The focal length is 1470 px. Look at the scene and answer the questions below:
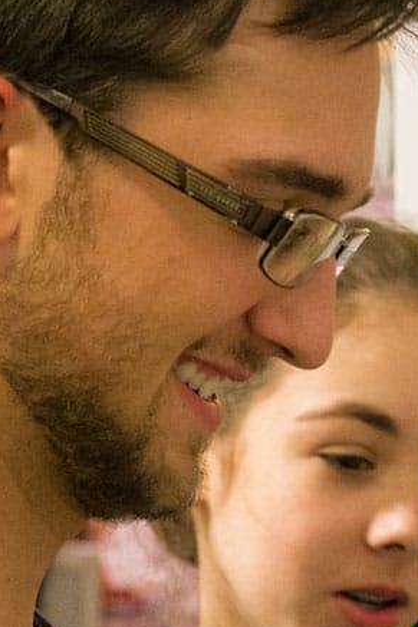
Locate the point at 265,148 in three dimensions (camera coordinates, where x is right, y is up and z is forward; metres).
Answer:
(0.03, 0.09, 0.80)

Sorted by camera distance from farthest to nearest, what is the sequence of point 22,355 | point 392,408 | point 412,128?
point 412,128 > point 392,408 > point 22,355

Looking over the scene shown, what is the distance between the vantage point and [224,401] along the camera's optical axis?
1286mm

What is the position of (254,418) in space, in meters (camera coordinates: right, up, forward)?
(0.04, -0.09, 1.27)

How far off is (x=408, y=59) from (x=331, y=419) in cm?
60

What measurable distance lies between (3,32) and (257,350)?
231 mm

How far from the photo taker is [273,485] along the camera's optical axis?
123 centimetres

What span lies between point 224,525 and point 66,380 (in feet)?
1.70

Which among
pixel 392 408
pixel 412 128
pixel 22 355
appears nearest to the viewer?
pixel 22 355

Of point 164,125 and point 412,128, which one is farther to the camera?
point 412,128

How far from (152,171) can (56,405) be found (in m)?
0.13

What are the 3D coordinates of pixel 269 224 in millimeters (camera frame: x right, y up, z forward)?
(33, 48, 811)

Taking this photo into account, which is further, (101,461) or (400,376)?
(400,376)

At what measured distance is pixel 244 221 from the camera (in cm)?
80

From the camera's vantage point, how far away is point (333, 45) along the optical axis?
817mm

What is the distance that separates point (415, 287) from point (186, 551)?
0.33m

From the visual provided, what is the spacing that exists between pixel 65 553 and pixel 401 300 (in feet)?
6.92

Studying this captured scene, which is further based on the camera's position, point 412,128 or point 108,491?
point 412,128

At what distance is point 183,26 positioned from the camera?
2.60 ft

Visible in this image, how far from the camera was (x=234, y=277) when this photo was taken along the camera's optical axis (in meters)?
0.82

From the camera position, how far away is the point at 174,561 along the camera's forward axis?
4.71 feet

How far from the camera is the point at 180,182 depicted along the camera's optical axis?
79 centimetres

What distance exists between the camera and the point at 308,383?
1.25 meters
